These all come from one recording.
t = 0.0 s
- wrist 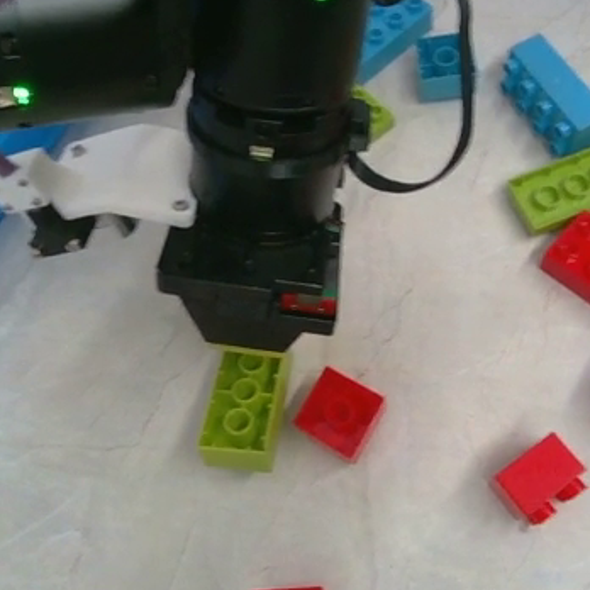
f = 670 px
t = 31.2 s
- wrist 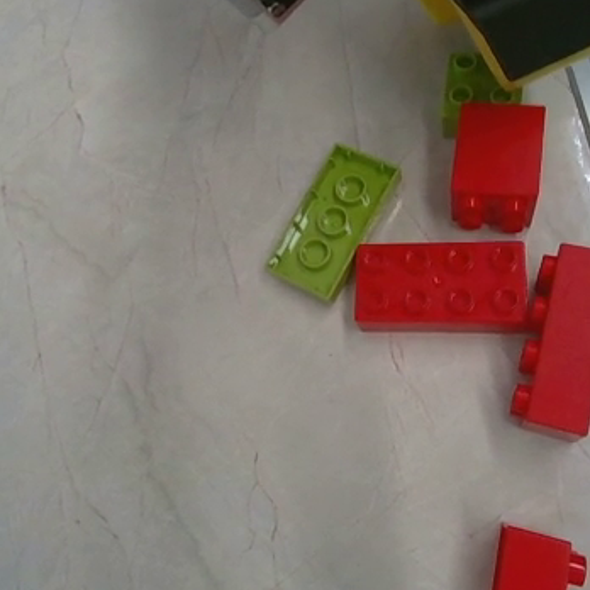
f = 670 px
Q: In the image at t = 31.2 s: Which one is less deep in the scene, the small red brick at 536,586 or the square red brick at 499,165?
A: The small red brick.
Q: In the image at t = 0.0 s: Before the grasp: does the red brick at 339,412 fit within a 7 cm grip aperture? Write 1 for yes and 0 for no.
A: 1
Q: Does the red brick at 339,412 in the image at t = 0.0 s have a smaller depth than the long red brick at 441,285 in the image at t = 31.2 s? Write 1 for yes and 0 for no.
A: 0
